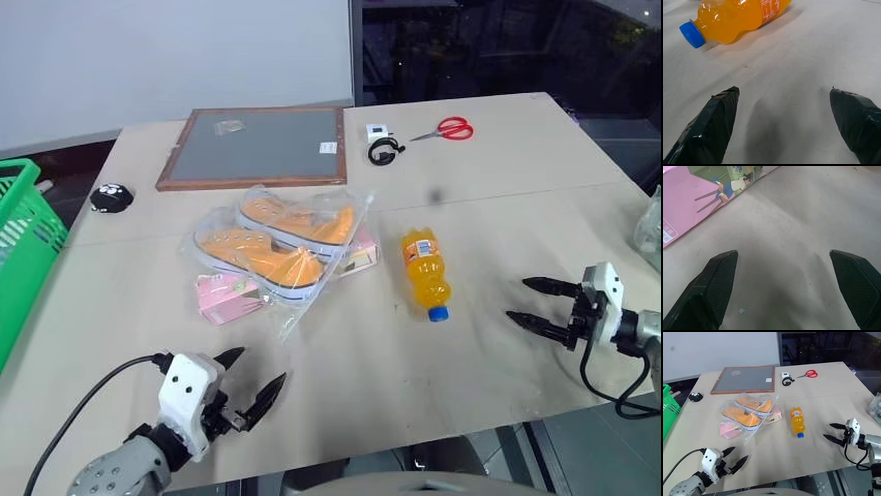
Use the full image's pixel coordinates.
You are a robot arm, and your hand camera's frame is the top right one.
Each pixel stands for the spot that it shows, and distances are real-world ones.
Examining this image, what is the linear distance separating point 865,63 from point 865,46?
1.11 inches

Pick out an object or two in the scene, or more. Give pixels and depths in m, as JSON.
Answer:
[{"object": "bottle", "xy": [737, 17], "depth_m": 0.159}]

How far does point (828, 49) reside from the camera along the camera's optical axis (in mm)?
152

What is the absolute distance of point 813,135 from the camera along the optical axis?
9.7 cm

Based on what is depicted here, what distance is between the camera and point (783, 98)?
0.121 meters

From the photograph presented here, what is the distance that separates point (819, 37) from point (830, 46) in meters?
0.020

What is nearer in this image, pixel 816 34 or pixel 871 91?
pixel 871 91

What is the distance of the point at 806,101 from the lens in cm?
11.5

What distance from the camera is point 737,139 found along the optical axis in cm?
10.1

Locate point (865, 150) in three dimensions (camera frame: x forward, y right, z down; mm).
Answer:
(63, 45, 32)

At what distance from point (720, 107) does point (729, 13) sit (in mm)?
126

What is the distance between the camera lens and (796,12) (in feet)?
0.698

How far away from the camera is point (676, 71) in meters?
0.162

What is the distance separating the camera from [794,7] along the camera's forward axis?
0.735ft

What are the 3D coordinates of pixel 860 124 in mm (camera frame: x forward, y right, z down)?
(66, 45, 21)

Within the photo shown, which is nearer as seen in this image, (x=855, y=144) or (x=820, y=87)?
(x=855, y=144)

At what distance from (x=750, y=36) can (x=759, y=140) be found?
0.464ft

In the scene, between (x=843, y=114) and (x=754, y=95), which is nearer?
(x=843, y=114)
